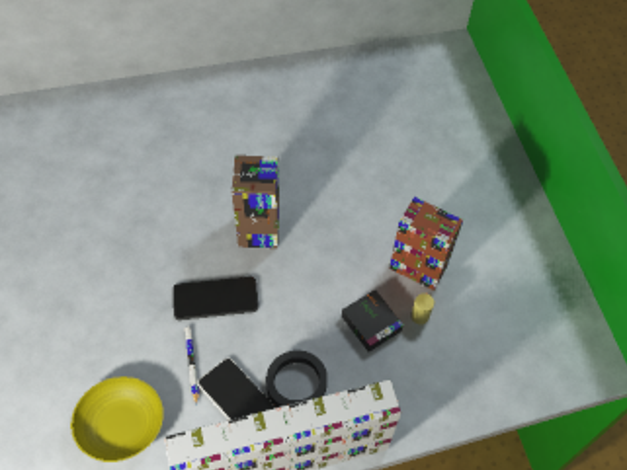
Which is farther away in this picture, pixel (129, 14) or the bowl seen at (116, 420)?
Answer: It's pixel (129, 14).
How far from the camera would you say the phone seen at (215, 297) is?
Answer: That's 1.41 metres.
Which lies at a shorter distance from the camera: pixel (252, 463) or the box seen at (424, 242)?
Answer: It's pixel (252, 463).
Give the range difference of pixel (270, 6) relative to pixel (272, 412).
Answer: 0.49 metres.
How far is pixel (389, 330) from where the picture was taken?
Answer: I'd estimate 1.35 metres.
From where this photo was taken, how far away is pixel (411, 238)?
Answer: Depth: 1.33 metres.
